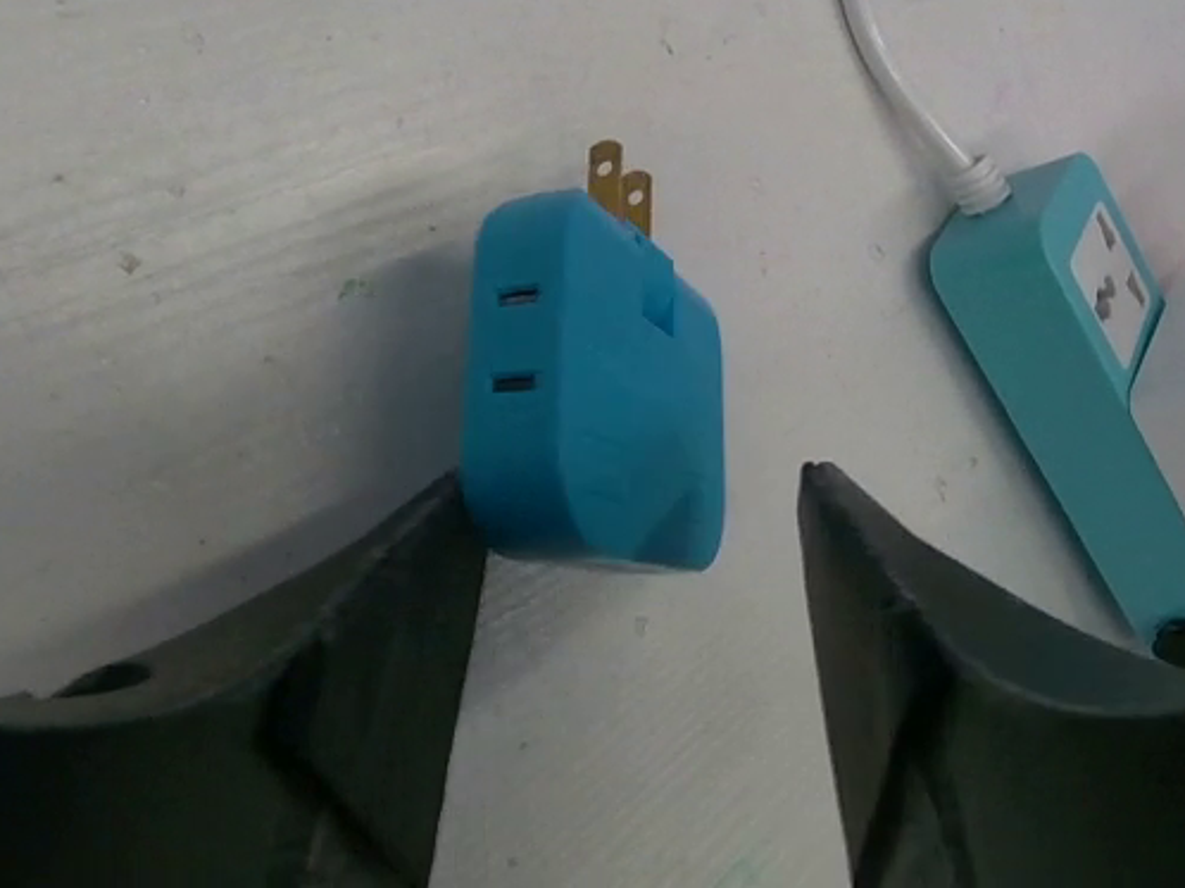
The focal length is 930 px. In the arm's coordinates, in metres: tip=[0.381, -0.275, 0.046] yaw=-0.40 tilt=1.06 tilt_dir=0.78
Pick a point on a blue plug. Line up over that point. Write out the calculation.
Blue plug: pixel (600, 377)
Going straight down, the gripper lands at: (647, 477)
Error right in the picture ~ -0.014 m
Error up in the picture ~ 0.016 m
Picture right, in the arm's axes = (cos(yaw), sin(yaw)) = (cos(-0.40), sin(-0.40)) = (0.921, -0.389)
Picture up, in the arm's axes = (-sin(yaw), cos(yaw)) = (0.389, 0.921)
Move = error right * picture right + error up * picture up = -0.014 * (0.921, -0.389) + 0.016 * (0.389, 0.921) = (-0.007, 0.020) m
Goal = tip + move = (0.381, -0.275) + (-0.007, 0.020) = (0.374, -0.255) m
Distance to move = sqrt((-0.007)**2 + 0.020**2) = 0.021 m
Lined up before the move (within 0.02 m)? 0.021 >= 0.02, so no
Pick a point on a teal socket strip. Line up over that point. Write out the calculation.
Teal socket strip: pixel (1041, 341)
Going straight down, the gripper lands at: (647, 477)
Error right in the picture ~ 0.121 m
Error up in the picture ~ 0.029 m
Picture right, in the arm's axes = (cos(yaw), sin(yaw)) = (cos(-0.40), sin(-0.40)) = (0.921, -0.389)
Picture up, in the arm's axes = (-sin(yaw), cos(yaw)) = (0.389, 0.921)
Move = error right * picture right + error up * picture up = 0.121 * (0.921, -0.389) + 0.029 * (0.389, 0.921) = (0.123, -0.020) m
Goal = tip + move = (0.381, -0.275) + (0.123, -0.020) = (0.504, -0.295) m
Distance to move = sqrt(0.123**2 + (-0.020)**2) = 0.125 m
Lined up before the move (within 0.02 m)? 0.125 >= 0.02, so no
